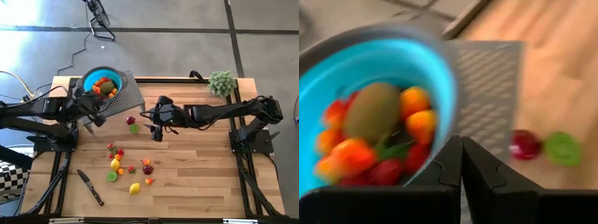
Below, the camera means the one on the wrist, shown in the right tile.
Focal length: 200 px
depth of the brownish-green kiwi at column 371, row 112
Estimated at 19.1 centimeters.

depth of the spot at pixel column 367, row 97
Estimated at 19.7 centimeters.

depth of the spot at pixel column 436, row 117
Estimated at 19.7 centimeters.

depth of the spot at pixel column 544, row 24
Estimated at 45.7 centimeters.

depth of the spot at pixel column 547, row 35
Estimated at 43.8 centimeters.

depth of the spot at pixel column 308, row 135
Estimated at 20.7 centimeters.

